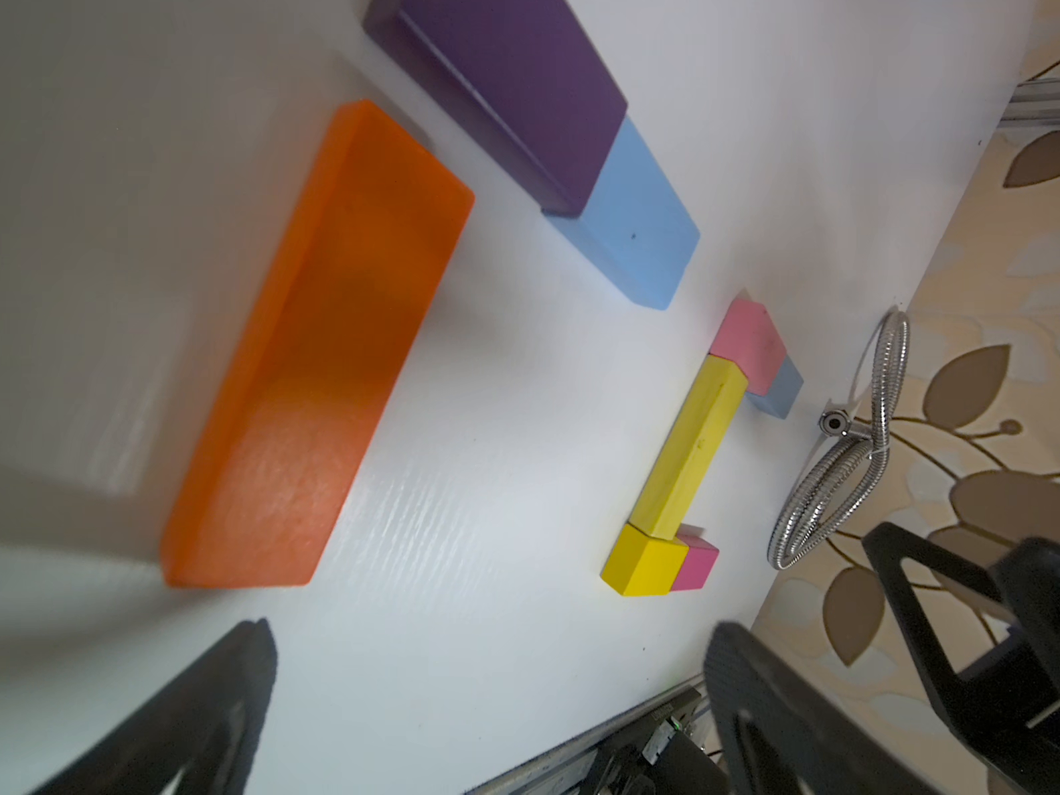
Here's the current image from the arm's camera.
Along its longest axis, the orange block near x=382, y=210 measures 8.9 cm.
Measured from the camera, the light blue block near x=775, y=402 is 27.2 cm away.
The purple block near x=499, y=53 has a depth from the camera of 8.7 cm.
